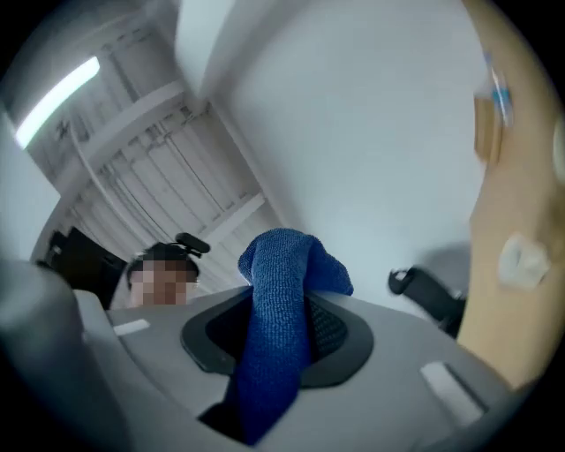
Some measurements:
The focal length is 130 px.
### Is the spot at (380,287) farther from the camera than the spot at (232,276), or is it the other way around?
The spot at (232,276).

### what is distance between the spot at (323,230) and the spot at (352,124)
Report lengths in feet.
Approx. 4 ft.

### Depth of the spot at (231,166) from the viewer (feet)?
Approx. 5 ft.

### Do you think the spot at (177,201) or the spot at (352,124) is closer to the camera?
The spot at (352,124).

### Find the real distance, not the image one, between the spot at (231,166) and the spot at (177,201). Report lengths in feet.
Approx. 3 ft.

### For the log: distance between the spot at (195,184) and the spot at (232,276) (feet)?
Approx. 5 ft.

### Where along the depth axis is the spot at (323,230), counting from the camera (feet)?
Approx. 5 ft.

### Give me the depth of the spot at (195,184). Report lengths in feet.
Approx. 5 ft.

